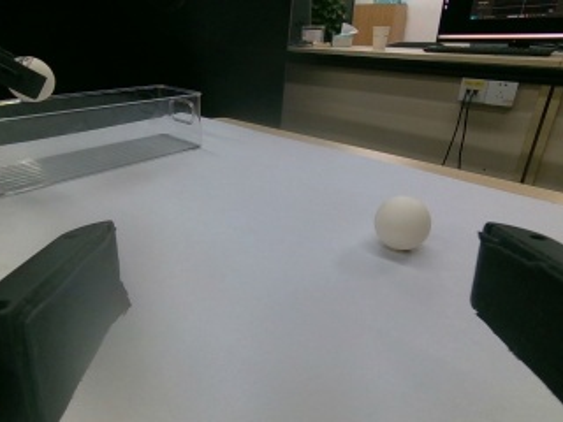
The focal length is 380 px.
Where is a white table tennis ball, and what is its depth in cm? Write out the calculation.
Pixel: (402, 217)
Endpoints: (375, 223), (430, 223)
Size in pixels = 430 - 375 = 55 px
Real size: about 3.6 cm
Distance from the camera = focal length * real size / size in pixels = 380 * 3.6 / 55 = 24.9 cm
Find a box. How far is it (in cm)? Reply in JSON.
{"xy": [57, 139], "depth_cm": 38.0}
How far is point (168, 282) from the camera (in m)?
0.25
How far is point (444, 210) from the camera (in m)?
0.35
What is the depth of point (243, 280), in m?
0.25
